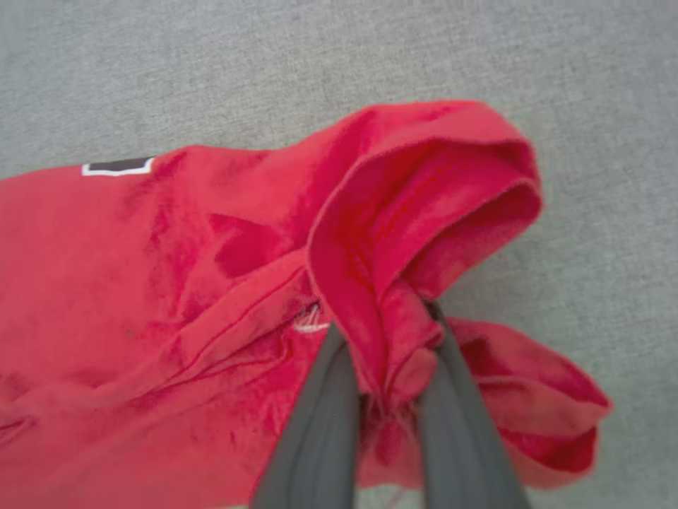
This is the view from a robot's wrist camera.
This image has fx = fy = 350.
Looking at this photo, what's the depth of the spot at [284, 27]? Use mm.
146 millimeters.
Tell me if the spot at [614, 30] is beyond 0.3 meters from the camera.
No.
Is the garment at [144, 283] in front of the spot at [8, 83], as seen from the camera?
Yes.
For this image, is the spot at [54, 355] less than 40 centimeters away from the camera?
Yes.
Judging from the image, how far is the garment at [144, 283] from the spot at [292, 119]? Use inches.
3.3 inches.
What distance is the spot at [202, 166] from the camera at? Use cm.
13.5 centimeters.
